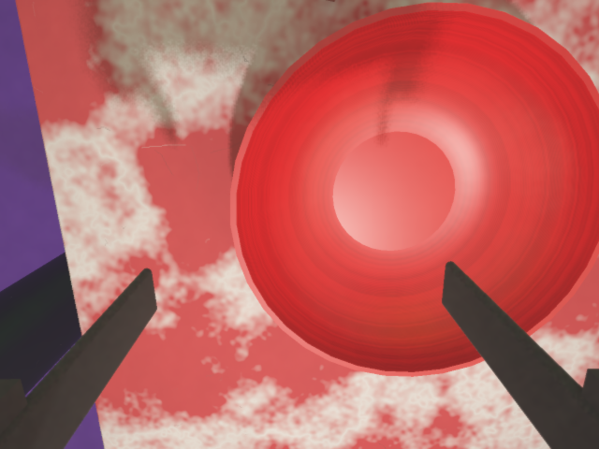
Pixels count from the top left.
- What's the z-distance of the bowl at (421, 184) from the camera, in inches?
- Estimated at 9.2 in.
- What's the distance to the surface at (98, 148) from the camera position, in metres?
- 0.231 m, roughly.
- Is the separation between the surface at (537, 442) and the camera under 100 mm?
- No.
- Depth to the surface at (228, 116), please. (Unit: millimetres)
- About 226 mm.
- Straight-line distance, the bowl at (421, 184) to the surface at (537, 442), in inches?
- ~9.0 in
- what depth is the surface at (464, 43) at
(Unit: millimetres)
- 183 mm.
